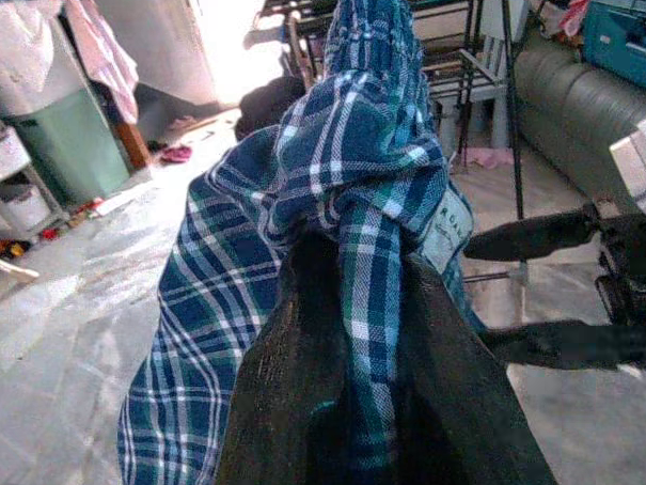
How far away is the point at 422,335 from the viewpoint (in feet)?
0.211

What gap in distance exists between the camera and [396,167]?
0.248 feet

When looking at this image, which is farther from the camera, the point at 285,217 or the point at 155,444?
the point at 155,444

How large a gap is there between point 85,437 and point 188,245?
1.228 m

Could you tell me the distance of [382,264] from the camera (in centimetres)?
6.9

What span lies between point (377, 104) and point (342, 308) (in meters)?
0.044

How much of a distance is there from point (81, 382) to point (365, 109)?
56.29 inches

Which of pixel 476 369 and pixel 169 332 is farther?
pixel 169 332

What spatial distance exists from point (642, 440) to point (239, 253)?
43.75 inches

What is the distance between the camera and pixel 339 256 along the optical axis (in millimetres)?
73

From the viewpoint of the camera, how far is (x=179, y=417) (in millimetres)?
157

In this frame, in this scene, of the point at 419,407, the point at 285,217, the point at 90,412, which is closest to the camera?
the point at 419,407

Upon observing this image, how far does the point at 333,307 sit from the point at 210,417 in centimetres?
10.1

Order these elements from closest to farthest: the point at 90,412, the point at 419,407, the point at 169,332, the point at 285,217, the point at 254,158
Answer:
the point at 419,407
the point at 285,217
the point at 254,158
the point at 169,332
the point at 90,412

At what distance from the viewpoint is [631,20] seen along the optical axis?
1.133m

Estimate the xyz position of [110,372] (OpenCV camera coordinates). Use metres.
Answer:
(-0.621, 0.380, 1.261)

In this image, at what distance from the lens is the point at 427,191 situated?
7.9cm

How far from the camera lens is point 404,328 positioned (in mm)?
67

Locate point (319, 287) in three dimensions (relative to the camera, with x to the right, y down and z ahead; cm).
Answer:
(-0.1, 0.8, 7.2)

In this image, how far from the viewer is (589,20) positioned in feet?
4.315

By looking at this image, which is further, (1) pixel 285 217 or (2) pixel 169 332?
(2) pixel 169 332

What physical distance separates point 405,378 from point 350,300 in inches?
0.55

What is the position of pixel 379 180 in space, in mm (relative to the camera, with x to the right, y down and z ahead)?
(10, -11, 77)
